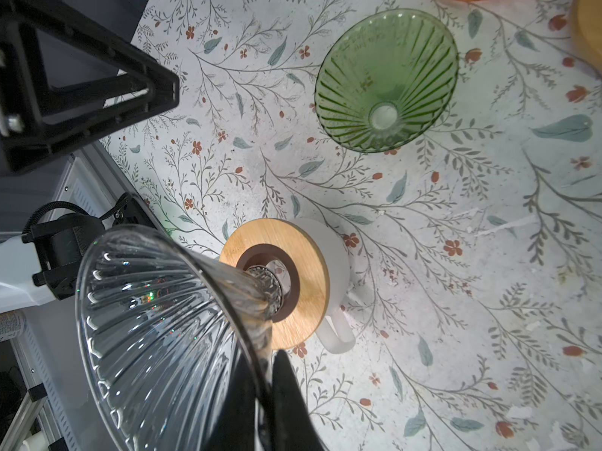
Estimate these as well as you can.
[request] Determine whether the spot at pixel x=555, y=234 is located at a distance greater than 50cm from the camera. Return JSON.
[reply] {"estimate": false}
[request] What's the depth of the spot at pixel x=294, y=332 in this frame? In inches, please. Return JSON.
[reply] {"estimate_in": 8}
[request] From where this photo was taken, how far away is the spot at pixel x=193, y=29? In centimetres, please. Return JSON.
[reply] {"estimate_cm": 35}
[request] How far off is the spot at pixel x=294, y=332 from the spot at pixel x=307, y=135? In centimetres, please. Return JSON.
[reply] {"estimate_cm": 20}
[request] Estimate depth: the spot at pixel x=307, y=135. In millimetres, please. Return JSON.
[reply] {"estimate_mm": 296}
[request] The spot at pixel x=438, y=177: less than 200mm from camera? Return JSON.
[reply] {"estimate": false}
